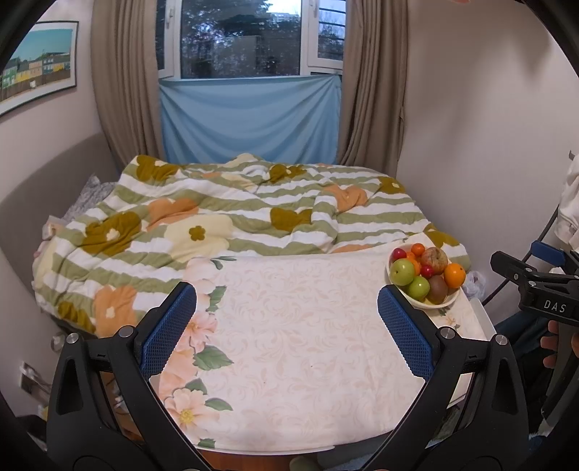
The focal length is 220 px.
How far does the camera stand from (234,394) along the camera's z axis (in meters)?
0.26

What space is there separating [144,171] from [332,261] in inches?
40.62

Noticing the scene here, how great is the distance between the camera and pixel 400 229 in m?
0.90

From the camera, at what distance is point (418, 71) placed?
0.98m

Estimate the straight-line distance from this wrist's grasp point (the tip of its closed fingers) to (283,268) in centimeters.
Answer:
36.5

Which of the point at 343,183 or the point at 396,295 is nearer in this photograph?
the point at 396,295

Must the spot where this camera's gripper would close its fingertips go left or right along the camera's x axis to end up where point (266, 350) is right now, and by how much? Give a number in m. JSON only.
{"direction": "left", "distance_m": 0.037}

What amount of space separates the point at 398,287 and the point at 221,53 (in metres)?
1.64

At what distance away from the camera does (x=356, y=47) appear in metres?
1.02

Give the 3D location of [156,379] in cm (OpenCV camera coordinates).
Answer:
(-22.2, 26.5, 25.6)

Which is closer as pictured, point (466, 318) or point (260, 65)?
point (466, 318)

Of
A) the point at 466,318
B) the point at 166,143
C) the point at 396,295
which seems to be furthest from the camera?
the point at 166,143

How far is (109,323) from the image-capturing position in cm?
49.4

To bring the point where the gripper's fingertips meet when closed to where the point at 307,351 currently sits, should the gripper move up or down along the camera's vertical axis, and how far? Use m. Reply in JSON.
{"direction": "down", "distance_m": 0.185}

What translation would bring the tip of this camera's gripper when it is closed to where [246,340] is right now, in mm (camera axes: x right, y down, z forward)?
(-72, 172, 214)

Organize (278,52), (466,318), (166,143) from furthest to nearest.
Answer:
(166,143)
(278,52)
(466,318)

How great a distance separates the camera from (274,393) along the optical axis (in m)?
0.27

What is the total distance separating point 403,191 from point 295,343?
1142mm

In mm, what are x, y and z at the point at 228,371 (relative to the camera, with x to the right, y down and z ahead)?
(-98, 244, 293)

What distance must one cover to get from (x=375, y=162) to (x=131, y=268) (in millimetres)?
1660

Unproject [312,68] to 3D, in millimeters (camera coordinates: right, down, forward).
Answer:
(169, -1060, 1277)

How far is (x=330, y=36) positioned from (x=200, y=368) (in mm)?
1808

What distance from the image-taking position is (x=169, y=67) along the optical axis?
44.17 inches

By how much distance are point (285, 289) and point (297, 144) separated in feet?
4.47

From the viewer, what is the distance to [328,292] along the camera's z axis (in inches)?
17.19

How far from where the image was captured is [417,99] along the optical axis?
1077 mm

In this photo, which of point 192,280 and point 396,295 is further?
point 192,280
